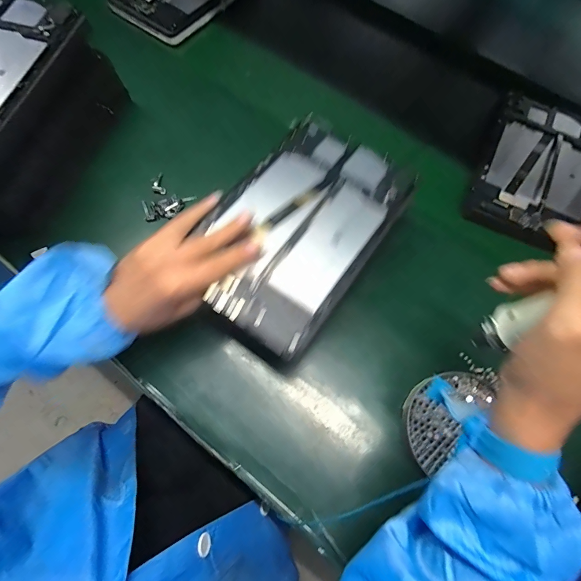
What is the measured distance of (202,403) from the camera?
1.200 feet

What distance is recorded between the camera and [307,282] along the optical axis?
0.312m

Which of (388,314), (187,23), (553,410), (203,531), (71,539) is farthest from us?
(187,23)

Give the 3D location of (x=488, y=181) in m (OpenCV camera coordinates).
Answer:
(0.268, -0.148, 0.468)

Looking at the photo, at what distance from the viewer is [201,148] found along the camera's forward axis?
23.86 inches

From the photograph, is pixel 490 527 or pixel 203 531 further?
pixel 203 531

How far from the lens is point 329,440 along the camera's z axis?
0.354 meters

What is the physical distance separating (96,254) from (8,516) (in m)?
0.221

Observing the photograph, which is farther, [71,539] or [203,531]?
[203,531]

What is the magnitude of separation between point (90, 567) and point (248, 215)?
313 mm

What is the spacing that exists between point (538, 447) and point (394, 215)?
0.225 m

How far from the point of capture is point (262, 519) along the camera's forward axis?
45.1 cm

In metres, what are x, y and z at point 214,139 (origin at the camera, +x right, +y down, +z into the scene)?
(-0.134, -0.267, 0.609)

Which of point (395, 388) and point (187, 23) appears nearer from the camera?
point (395, 388)

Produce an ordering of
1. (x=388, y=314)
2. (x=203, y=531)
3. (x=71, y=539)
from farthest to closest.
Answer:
1. (x=388, y=314)
2. (x=203, y=531)
3. (x=71, y=539)

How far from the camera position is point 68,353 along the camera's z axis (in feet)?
0.963

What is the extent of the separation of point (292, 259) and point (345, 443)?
0.639 ft

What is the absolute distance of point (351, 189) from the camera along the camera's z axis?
1.177ft

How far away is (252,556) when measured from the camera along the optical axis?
40.6 centimetres

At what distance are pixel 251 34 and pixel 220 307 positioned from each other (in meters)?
0.748

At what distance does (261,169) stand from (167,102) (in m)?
0.283

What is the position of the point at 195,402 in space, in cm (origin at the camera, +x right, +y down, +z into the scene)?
(-10.1, 11.8, 36.6)

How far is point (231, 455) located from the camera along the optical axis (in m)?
0.348
